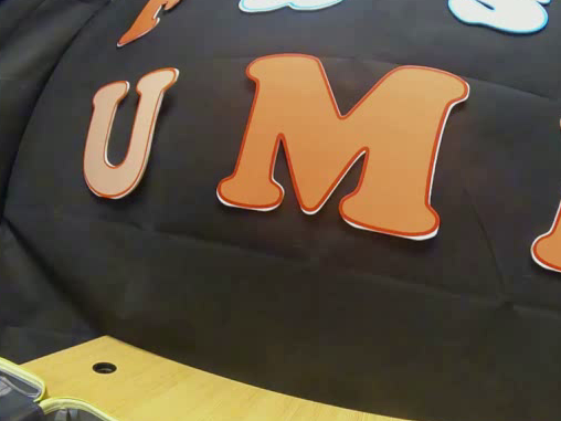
deeper of pixel (145, 298) and pixel (390, 41): pixel (145, 298)
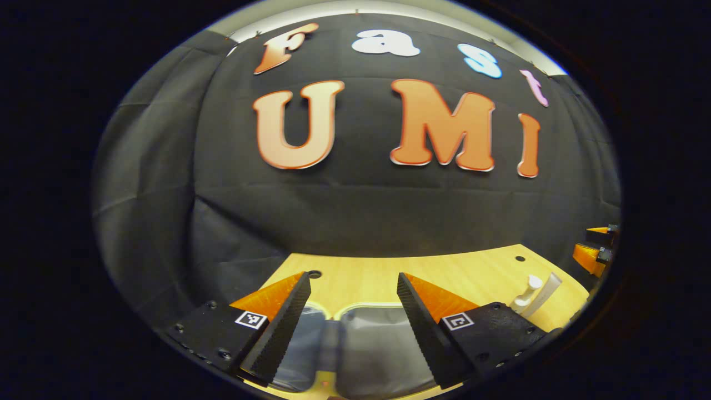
deeper of pixel (290, 126) and pixel (353, 245): pixel (353, 245)
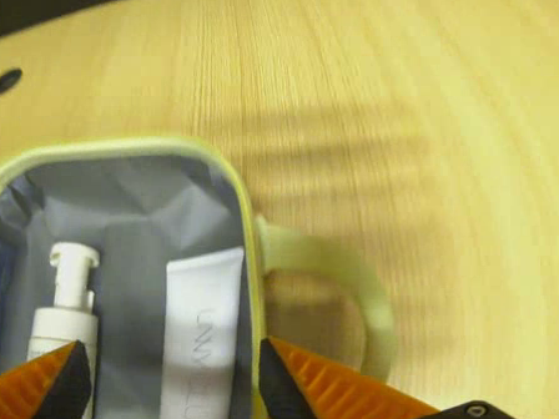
deeper of the open suitcase near (112, 155) and the wooden table near (424, 130): the wooden table
